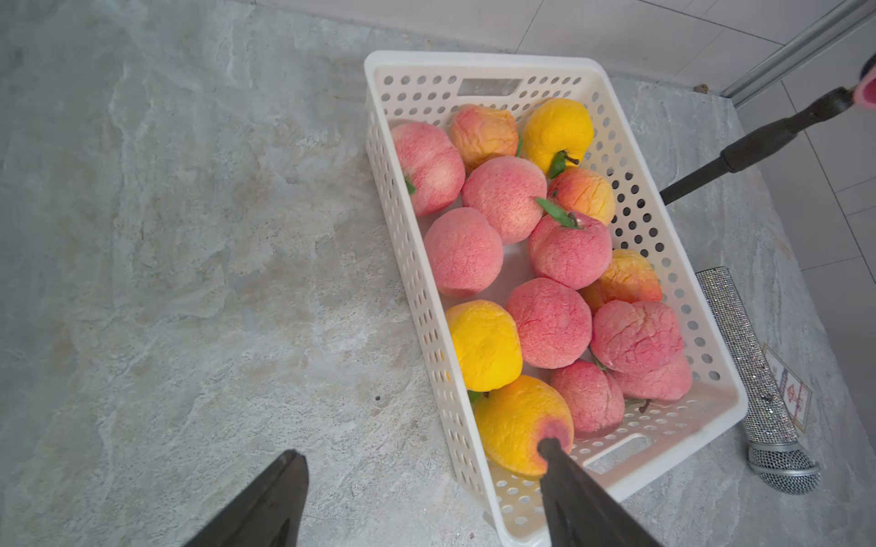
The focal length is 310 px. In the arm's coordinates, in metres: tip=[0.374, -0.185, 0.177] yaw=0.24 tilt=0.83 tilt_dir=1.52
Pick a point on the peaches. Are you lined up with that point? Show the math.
Peaches: at (550, 321)
Going straight down, the gripper lands at: (368, 417)
Gap right in the image ≈ 0.128 m
Gap up in the image ≈ 0.066 m
Image right, in the arm's axes = (cos(yaw), sin(yaw)) = (cos(0.24), sin(0.24)) = (0.971, 0.238)
Image up, in the arm's axes = (-sin(yaw), cos(yaw)) = (-0.238, 0.971)
Move = gap right × image right + gap up × image up = 0.128 × (0.971, 0.238) + 0.066 × (-0.238, 0.971) = (0.109, 0.095) m
Goal = tip + move = (0.374, -0.185) + (0.109, 0.095) = (0.483, -0.090) m
Distance to move = √(0.109² + 0.095²) = 0.145 m
Lined up (within 0.02 m)? 0.145 ≥ 0.02, so no
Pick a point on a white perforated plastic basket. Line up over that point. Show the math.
White perforated plastic basket: at (478, 62)
Going straight down, the gripper lands at: (368, 417)
Gap right in the image ≈ 0.068 m
Gap up in the image ≈ 0.271 m
Image right, in the arm's axes = (cos(yaw), sin(yaw)) = (cos(0.24), sin(0.24)) = (0.971, 0.238)
Image up, in the arm's axes = (-sin(yaw), cos(yaw)) = (-0.238, 0.971)
Move = gap right × image right + gap up × image up = 0.068 × (0.971, 0.238) + 0.271 × (-0.238, 0.971) = (0.002, 0.279) m
Goal = tip + move = (0.374, -0.185) + (0.002, 0.279) = (0.376, 0.094) m
Distance to move = √(0.002² + 0.279²) = 0.279 m
Already lined up (within 0.02 m)? 0.279 ≥ 0.02, so no
